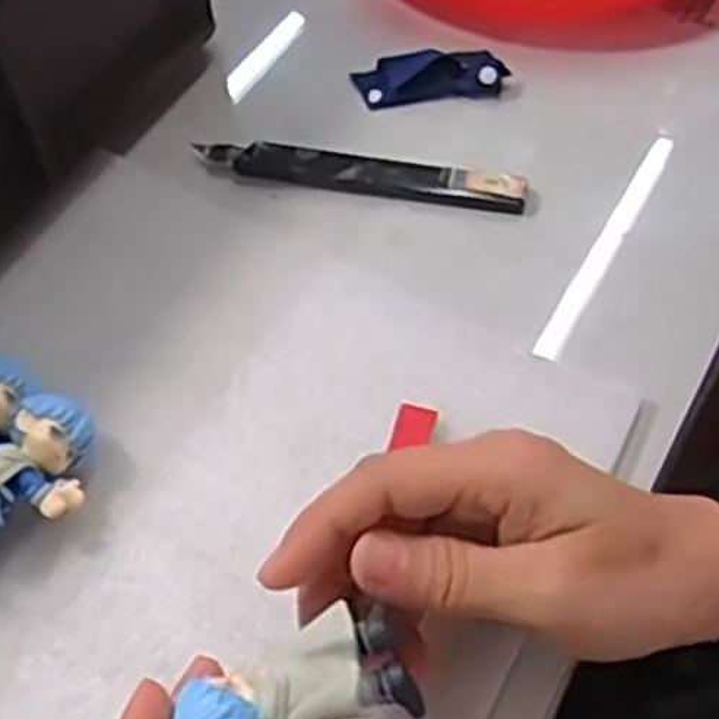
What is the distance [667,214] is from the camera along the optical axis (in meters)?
0.414

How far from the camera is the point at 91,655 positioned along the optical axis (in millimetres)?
338

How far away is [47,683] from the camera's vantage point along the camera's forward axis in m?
0.334

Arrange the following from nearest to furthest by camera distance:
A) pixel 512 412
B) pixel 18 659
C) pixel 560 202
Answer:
1. pixel 18 659
2. pixel 512 412
3. pixel 560 202

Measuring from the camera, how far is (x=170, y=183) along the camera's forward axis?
438 mm

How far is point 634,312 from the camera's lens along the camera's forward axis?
394mm

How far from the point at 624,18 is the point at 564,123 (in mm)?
65

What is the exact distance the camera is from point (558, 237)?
16.41 inches

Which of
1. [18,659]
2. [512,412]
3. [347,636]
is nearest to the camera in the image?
[347,636]

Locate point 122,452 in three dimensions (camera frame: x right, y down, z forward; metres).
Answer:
(-0.082, 0.031, 0.373)

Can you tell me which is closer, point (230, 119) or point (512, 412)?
point (512, 412)

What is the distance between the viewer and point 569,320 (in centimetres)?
39.0

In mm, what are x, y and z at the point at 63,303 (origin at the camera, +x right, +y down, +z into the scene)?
(-114, -22, 409)

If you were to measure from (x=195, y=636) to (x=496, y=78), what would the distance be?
0.865 ft

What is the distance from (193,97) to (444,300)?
15.7 cm

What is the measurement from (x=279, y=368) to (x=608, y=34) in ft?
0.728

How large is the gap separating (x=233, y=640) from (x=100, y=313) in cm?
13.9

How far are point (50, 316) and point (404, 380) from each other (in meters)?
0.138

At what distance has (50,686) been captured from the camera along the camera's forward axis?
1.094ft

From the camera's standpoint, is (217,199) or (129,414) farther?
(217,199)

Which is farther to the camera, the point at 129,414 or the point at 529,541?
the point at 129,414

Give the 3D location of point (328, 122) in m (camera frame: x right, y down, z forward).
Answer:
(-0.014, -0.105, 0.456)

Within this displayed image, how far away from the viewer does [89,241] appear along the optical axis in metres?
0.424
